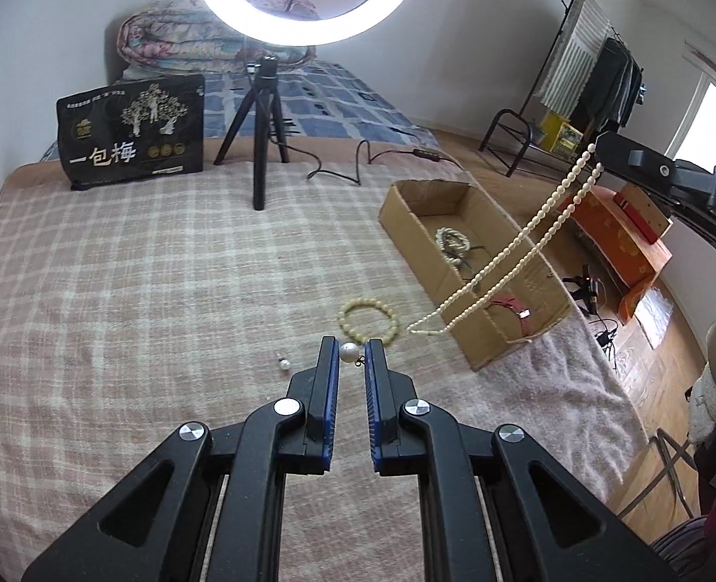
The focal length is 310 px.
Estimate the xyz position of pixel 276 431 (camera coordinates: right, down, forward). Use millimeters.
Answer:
(-20, 36, 71)

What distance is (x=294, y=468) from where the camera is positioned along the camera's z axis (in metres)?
0.069

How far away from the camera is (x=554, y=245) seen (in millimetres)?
1291

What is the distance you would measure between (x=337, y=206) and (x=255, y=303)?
20.1 cm

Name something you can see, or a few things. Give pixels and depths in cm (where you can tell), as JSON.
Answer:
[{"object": "red watch", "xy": [509, 303], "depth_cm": 30.1}, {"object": "cardboard box", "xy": [400, 202], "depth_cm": 36.0}, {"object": "black bag", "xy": [133, 132], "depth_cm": 29.6}, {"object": "pearl earring", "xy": [349, 353]}, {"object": "long pearl necklace", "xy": [517, 242]}, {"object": "tripod", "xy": [262, 153], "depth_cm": 35.6}]

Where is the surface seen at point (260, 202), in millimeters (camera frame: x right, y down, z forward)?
(-128, -115, 379)

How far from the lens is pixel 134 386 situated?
0.652ft

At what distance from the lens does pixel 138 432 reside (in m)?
0.179

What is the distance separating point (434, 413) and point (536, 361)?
1.128 ft

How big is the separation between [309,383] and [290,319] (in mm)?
202

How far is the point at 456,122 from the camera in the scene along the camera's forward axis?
1.848 m

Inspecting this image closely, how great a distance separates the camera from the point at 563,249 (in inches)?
51.54

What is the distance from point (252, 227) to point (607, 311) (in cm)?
153.2

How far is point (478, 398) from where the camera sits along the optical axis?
0.960ft

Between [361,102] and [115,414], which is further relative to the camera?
[361,102]

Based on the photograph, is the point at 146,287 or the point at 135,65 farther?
the point at 135,65

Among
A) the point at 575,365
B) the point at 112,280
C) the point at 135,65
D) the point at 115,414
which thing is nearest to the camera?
the point at 115,414

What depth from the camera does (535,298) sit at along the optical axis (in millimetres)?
389
